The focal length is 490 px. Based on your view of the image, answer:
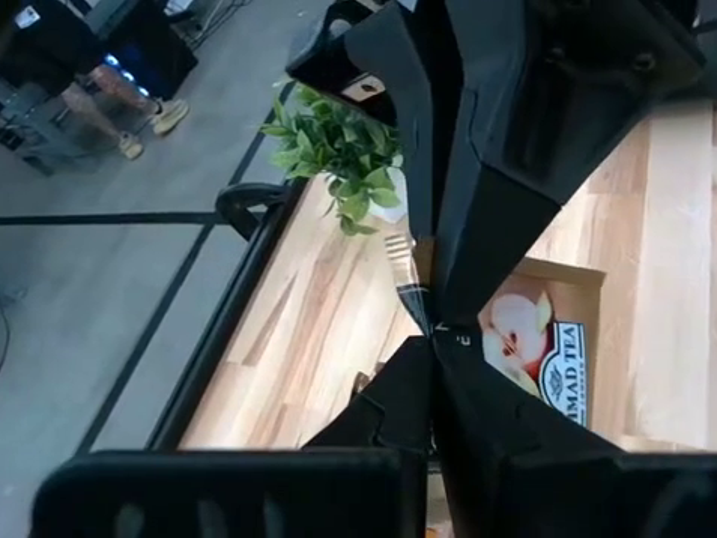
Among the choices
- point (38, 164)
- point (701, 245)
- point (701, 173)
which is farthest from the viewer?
point (38, 164)

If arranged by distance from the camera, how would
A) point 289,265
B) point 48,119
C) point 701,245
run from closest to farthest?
point 701,245 → point 289,265 → point 48,119

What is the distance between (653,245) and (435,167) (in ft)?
0.98

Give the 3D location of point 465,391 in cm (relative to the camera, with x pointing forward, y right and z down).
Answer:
(7.5, 1.7, 1.9)

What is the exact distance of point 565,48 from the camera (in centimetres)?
10.3

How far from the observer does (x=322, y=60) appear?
0.17 meters

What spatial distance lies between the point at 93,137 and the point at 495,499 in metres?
3.93

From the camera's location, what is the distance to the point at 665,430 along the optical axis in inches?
10.86

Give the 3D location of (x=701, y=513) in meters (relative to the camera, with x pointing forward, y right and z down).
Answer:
(0.034, 0.025, 0.018)

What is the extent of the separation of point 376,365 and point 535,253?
0.16m

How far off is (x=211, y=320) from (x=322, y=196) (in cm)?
18.2

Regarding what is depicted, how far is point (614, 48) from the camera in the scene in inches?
3.95

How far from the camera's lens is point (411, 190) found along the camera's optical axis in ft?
0.40

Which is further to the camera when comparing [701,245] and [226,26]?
[226,26]

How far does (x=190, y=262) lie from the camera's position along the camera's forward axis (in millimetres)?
2120

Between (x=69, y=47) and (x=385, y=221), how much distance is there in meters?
3.18

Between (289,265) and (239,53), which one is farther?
(239,53)

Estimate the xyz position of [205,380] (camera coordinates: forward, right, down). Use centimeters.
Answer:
(47.3, -14.6, 10.7)

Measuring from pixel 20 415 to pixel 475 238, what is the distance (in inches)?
97.99

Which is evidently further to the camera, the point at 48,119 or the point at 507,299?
the point at 48,119

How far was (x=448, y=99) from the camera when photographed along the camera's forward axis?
0.391 feet

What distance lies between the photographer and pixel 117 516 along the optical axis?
36 millimetres

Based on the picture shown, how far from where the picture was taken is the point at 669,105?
400 millimetres
